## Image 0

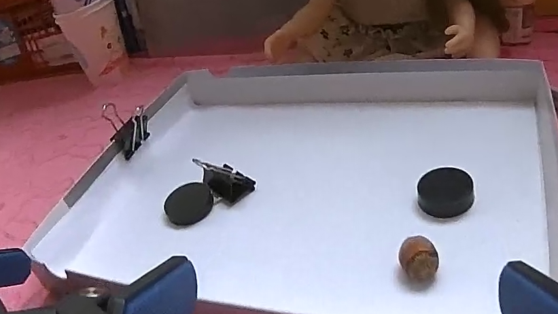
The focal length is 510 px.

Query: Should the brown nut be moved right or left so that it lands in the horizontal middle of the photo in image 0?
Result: left
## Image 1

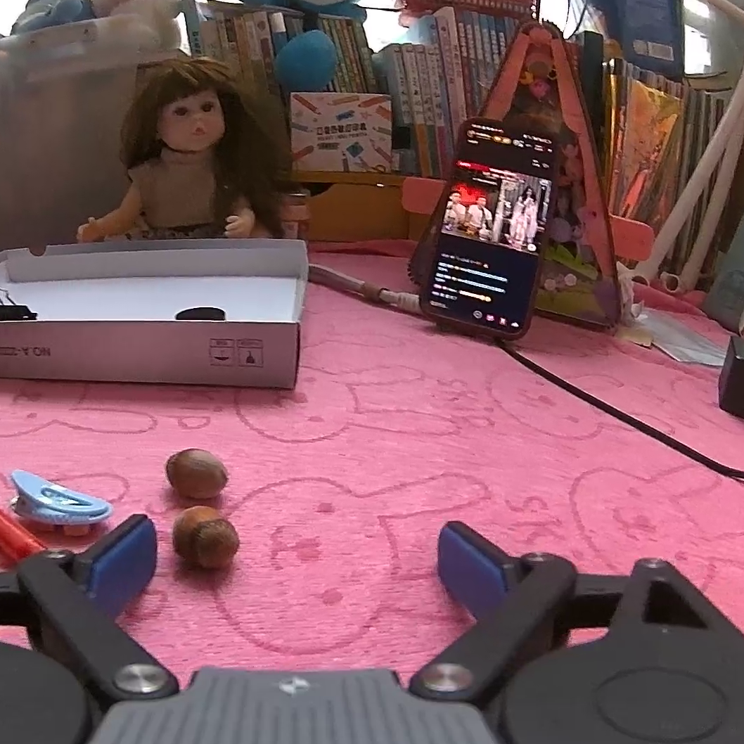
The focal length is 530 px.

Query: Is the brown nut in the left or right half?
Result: left
